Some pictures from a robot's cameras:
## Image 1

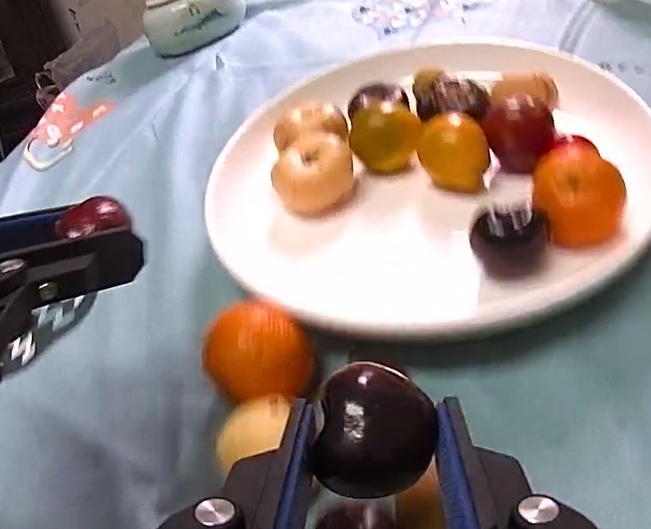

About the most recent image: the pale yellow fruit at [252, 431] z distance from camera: 17.3 cm
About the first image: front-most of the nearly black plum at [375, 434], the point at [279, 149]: The nearly black plum at [375, 434]
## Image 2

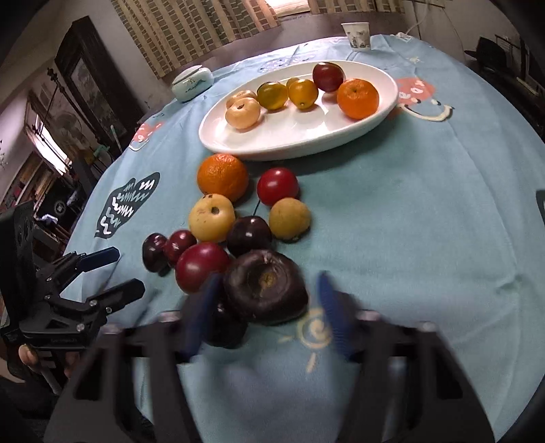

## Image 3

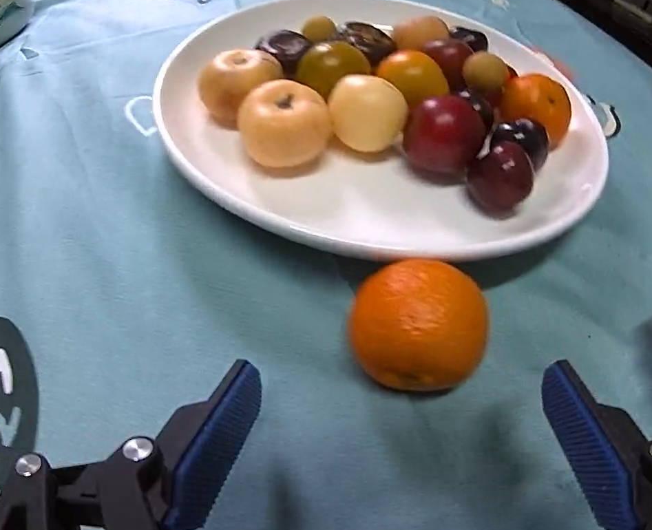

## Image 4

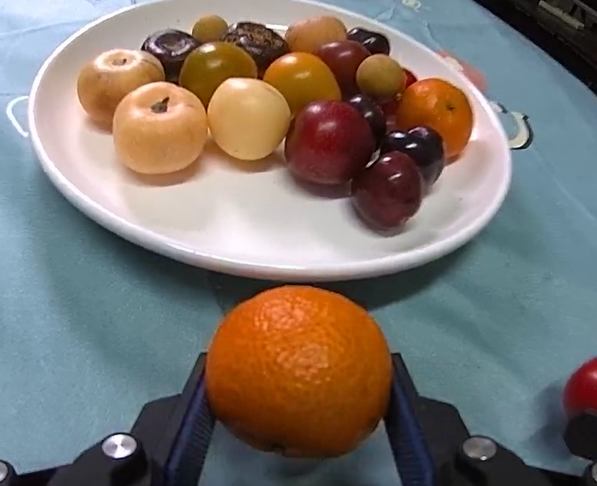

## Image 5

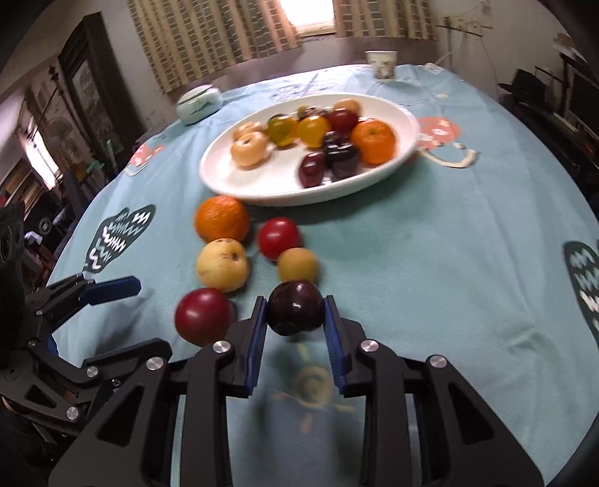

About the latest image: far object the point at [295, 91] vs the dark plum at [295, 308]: The point at [295, 91]
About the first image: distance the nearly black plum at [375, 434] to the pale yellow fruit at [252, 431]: 7.9 cm
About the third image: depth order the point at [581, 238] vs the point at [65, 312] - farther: The point at [581, 238]
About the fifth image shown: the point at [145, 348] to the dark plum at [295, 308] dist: 8.2 cm
